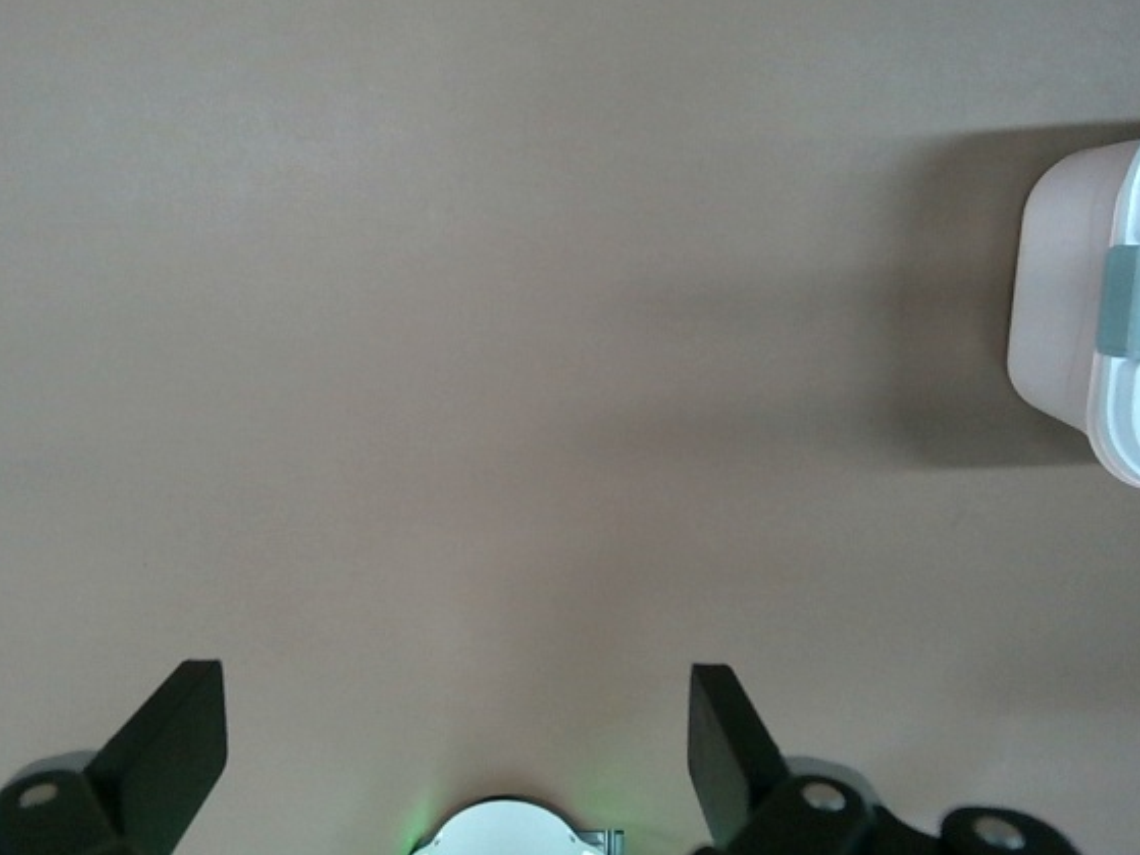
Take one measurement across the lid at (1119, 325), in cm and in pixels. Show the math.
Actual size ~ 17.4 cm
Edges: (1119, 190), (1119, 478)
Size in the image = 478 - 190 = 288 px
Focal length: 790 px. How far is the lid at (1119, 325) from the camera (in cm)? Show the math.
Distance = focal length * actual size / size in the image = 790 * 17.4 / 288 = 47.7 cm
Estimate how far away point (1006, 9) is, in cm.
55.8
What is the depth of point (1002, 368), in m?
0.62
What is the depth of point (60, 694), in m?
0.71
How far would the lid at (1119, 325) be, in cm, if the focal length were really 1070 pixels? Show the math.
Distance = focal length * actual size / size in the image = 1070 * 17.4 / 288 = 64.6 cm
